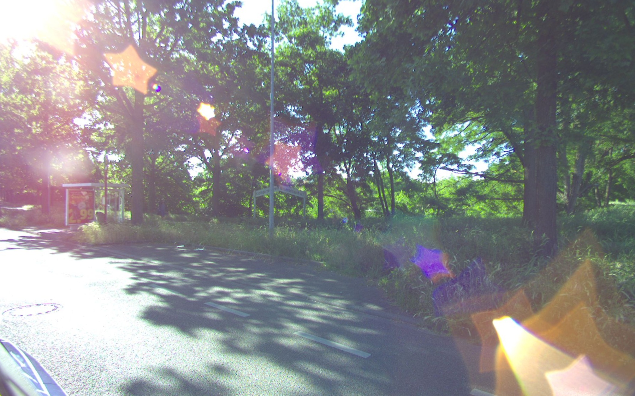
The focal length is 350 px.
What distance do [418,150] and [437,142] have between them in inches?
106

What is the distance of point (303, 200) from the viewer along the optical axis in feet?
90.3

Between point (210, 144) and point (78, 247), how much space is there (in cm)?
1180

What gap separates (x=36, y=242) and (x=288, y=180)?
771 inches

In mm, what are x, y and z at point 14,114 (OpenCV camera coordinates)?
(-22597, -6093, 25853)

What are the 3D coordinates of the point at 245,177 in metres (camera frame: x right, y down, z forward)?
(-5.70, -1.63, 27.98)

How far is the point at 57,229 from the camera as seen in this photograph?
798 inches

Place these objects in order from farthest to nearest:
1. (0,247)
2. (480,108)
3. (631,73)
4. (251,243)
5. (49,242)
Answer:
1. (49,242)
2. (0,247)
3. (251,243)
4. (480,108)
5. (631,73)

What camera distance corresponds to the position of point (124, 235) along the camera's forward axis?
13.0 meters

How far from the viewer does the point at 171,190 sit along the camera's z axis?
36811 mm

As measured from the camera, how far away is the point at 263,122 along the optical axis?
2339 centimetres

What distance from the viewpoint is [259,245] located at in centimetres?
1004

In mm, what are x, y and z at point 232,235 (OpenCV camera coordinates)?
(-2707, 1166, 11141)

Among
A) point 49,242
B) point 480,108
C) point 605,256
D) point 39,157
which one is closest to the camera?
point 605,256

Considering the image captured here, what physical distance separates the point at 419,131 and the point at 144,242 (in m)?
10.4

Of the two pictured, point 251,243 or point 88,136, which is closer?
point 251,243

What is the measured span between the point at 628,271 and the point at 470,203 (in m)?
21.6

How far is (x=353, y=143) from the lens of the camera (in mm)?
16464

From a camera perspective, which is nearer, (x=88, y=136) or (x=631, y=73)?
(x=631, y=73)

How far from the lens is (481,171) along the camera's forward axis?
71.1ft

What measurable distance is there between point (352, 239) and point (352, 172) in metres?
15.8

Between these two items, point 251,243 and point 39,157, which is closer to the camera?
point 251,243

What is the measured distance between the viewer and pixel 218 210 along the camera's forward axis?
25.8 metres
